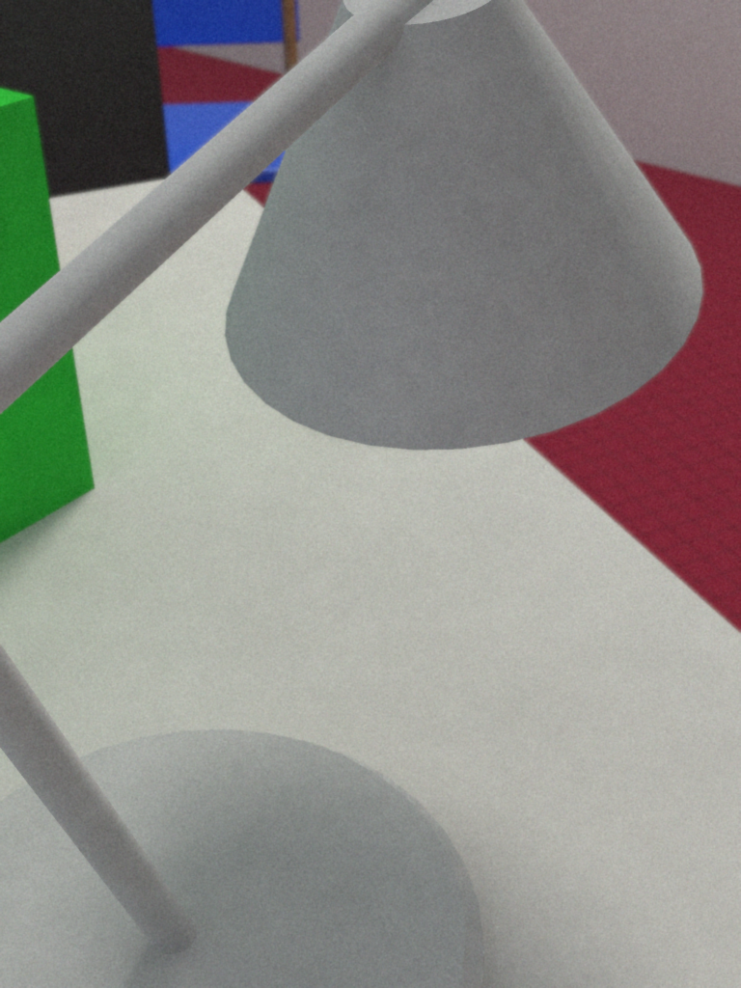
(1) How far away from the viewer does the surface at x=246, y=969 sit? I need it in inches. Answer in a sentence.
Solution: In this image, the depth of the surface at x=246, y=969 is roughly 13.5 in.
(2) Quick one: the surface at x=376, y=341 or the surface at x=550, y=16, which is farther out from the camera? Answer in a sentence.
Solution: Comparing the surface at x=376, y=341 and the surface at x=550, y=16, the more distant object is the surface at x=550, y=16.
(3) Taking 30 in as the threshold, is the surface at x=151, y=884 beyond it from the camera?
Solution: No
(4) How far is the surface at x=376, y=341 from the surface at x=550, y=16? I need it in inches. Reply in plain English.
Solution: Straight-line distance, the surface at x=376, y=341 to the surface at x=550, y=16: 145.4 in.
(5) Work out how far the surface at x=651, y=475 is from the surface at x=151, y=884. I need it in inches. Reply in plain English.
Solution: Straight-line distance, the surface at x=651, y=475 to the surface at x=151, y=884: 82.5 in.
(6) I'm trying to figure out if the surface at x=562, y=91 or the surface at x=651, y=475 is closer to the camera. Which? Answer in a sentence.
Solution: Looking at the surface at x=562, y=91 and the surface at x=651, y=475, the camera sits closer to the surface at x=562, y=91.
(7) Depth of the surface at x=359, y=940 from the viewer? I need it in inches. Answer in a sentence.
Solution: The camera depth at the surface at x=359, y=940 is 13.7 in.
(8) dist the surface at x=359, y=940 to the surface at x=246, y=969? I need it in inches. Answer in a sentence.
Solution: The distance of the surface at x=359, y=940 from the surface at x=246, y=969 is about 1.2 in.
